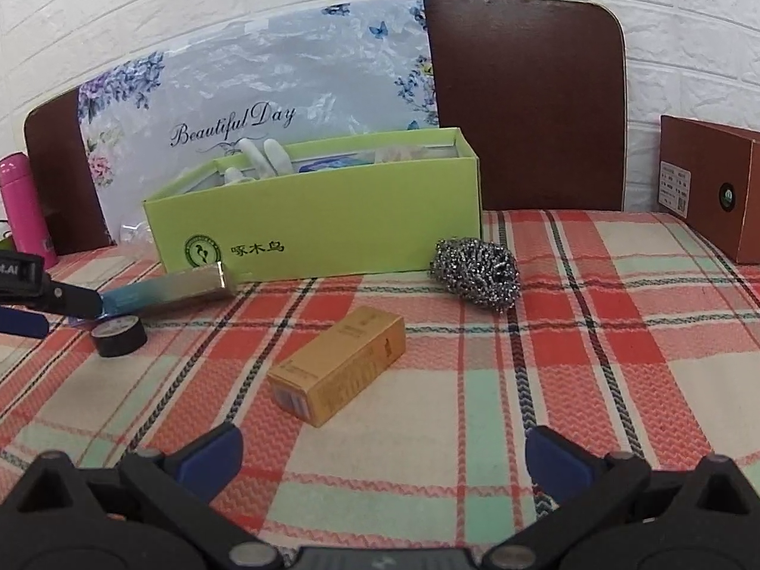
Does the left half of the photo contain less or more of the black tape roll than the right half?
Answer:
more
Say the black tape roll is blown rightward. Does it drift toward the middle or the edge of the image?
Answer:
the middle
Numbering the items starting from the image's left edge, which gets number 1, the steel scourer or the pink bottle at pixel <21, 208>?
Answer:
the pink bottle
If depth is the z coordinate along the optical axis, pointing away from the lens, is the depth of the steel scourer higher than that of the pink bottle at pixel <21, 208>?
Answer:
no
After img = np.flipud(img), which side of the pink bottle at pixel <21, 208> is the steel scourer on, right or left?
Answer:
right
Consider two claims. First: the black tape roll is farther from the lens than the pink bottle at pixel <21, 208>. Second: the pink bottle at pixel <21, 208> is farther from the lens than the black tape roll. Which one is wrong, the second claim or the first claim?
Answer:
the first claim
